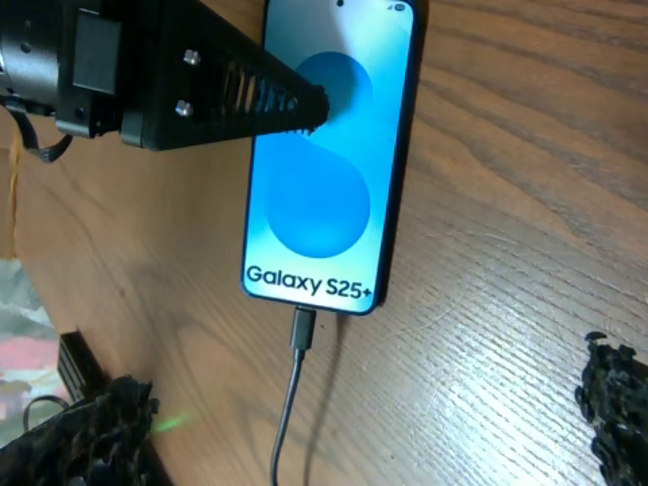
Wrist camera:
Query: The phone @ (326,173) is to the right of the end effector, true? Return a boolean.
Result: False
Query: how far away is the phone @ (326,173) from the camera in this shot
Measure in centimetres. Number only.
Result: 22.7
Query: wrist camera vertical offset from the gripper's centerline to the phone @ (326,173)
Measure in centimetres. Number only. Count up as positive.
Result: +0.9
